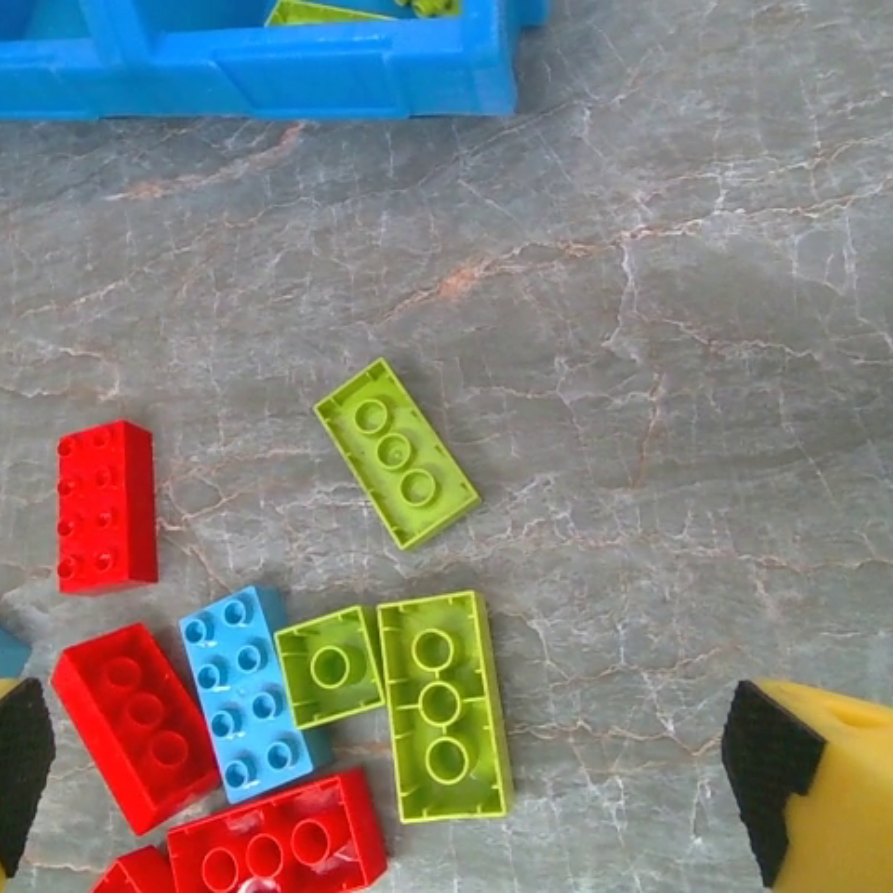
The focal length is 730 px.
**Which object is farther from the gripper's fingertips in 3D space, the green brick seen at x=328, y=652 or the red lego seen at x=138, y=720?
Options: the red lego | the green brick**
the red lego

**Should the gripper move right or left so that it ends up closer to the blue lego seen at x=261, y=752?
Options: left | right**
left

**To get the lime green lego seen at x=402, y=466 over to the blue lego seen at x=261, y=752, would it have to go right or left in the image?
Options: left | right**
left

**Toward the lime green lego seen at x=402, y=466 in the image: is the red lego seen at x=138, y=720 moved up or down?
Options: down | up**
up

